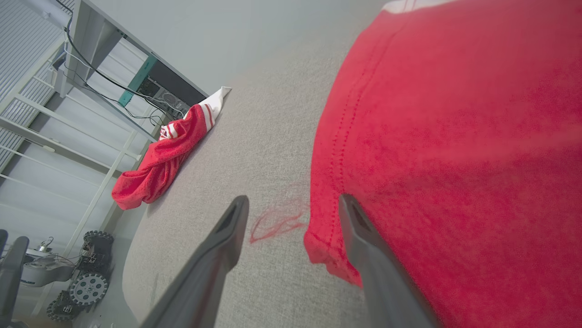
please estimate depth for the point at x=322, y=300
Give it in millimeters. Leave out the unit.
123
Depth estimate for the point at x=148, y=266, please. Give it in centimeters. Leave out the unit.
29.1
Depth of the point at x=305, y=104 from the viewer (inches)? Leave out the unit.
8.8
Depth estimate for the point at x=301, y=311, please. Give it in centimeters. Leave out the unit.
12.9
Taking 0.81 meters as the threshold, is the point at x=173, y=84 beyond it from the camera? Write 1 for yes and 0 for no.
1
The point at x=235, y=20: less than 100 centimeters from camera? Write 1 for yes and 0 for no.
1
